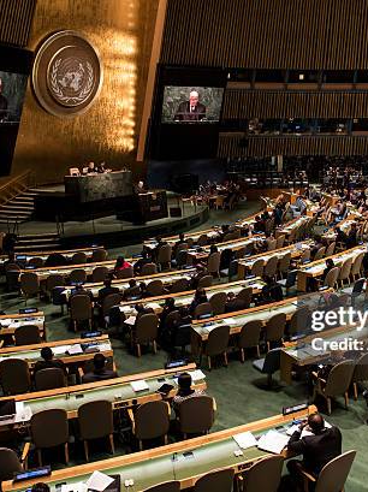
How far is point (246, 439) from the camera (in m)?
6.445
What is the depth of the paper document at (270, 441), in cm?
641.4
